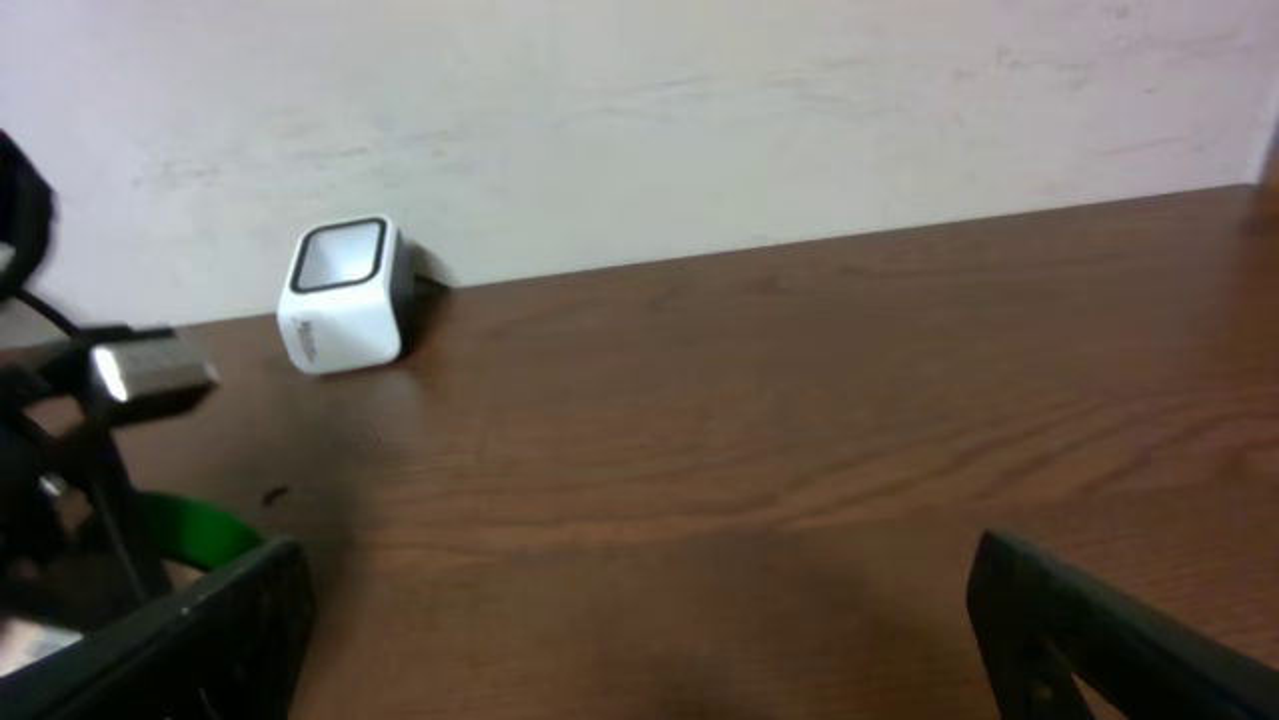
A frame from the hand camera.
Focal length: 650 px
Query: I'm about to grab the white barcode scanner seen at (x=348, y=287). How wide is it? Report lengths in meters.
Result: I'd put it at 0.101 m.
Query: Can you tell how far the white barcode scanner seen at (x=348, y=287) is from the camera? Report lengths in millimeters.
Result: It's roughly 489 mm from the lens.
